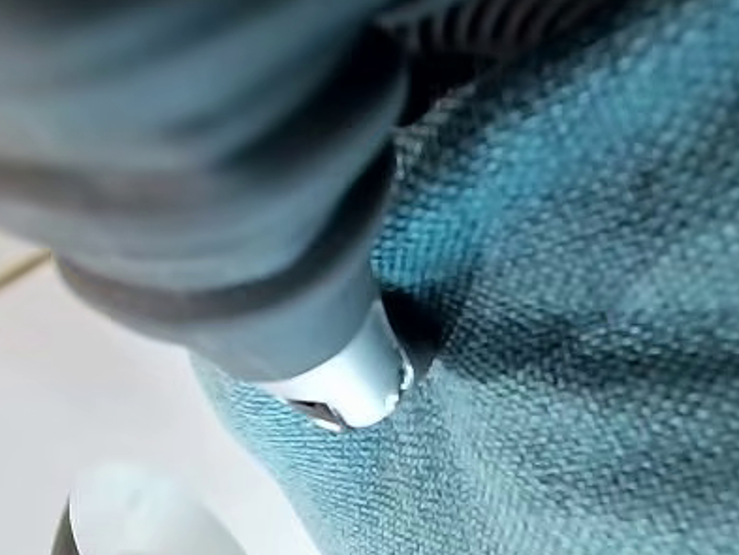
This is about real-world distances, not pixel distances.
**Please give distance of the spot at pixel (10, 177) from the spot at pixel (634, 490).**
9.8 cm.

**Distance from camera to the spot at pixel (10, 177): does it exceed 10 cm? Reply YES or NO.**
NO.

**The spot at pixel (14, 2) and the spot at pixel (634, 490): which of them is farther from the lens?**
The spot at pixel (634, 490).

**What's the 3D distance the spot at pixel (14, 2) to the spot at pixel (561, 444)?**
9.5 cm.

